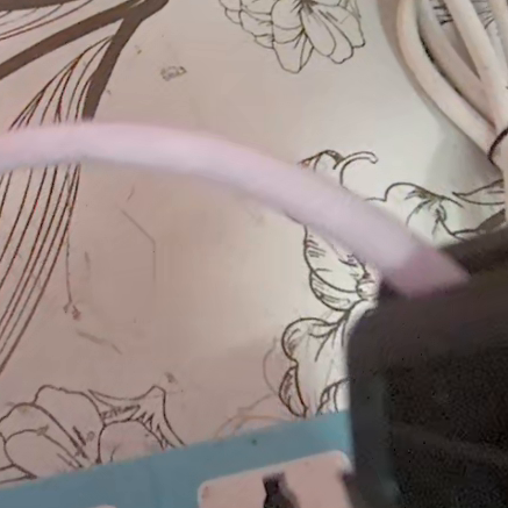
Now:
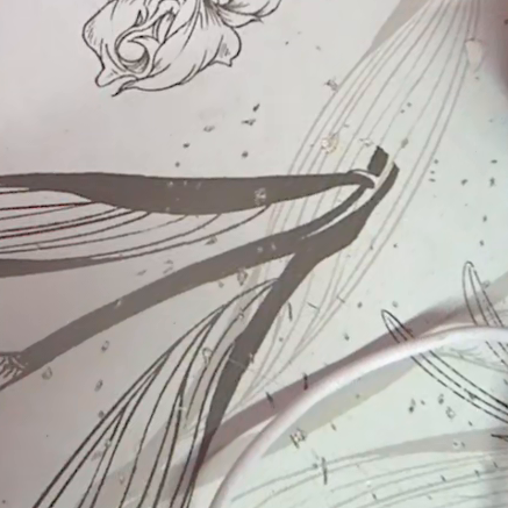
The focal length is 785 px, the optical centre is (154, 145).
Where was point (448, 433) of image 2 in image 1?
out of view
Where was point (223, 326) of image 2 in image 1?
out of view
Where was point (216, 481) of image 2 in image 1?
out of view
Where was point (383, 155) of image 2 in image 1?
out of view
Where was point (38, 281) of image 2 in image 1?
out of view
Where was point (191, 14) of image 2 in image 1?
out of view
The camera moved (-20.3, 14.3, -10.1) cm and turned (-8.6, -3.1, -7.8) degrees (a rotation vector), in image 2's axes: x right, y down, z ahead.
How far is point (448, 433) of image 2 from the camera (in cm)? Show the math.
Match in image 1: out of view, so can't triangulate
Estimated depth ≈ 20.7 cm
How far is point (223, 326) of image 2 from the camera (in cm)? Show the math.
Match in image 1: out of view, so can't triangulate
Estimated depth ≈ 20.9 cm
